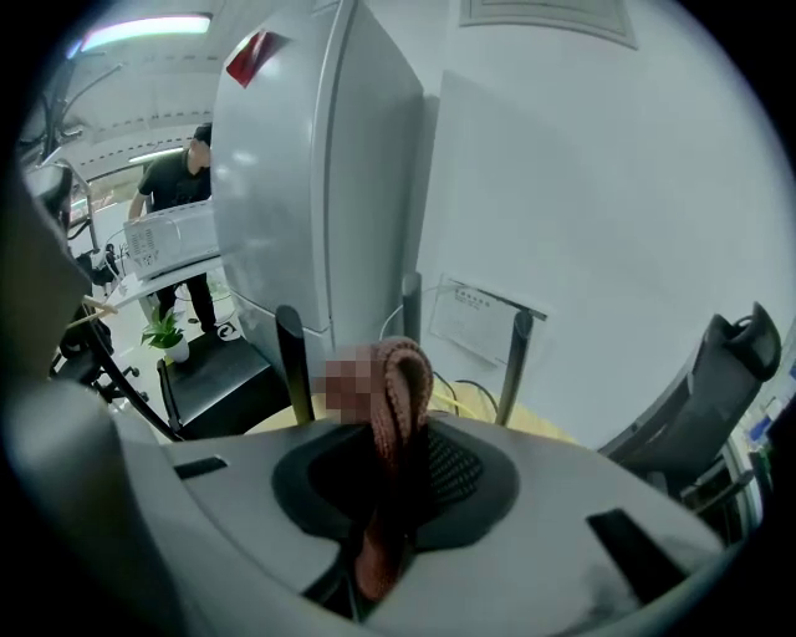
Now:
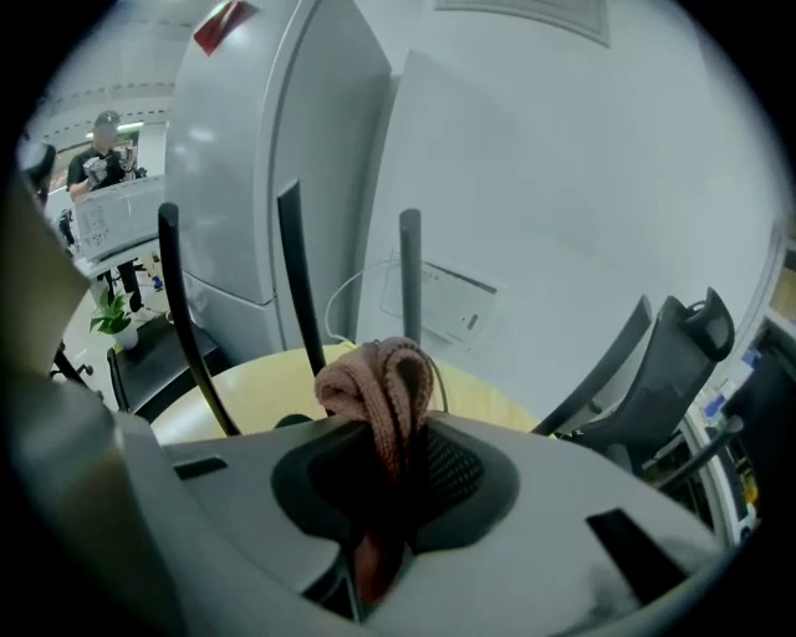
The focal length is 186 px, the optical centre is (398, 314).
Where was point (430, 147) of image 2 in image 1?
[477, 172]
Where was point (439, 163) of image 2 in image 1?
[487, 189]
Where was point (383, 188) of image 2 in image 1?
[431, 215]
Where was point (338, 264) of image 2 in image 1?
[385, 286]
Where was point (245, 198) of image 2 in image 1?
[302, 233]
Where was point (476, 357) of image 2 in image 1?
[524, 382]
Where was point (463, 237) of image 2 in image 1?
[513, 263]
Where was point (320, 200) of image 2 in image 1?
[369, 229]
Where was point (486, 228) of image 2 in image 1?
[537, 254]
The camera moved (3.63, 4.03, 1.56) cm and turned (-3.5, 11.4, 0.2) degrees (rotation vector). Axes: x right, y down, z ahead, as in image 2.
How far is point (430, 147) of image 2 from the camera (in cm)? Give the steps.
Match in image 1: (477, 172)
Lens distortion: too large to triangulate
Depth ~ 36.5 cm
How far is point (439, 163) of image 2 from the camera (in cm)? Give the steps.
Match in image 1: (487, 189)
Lens distortion: too large to triangulate
Depth ~ 37.7 cm
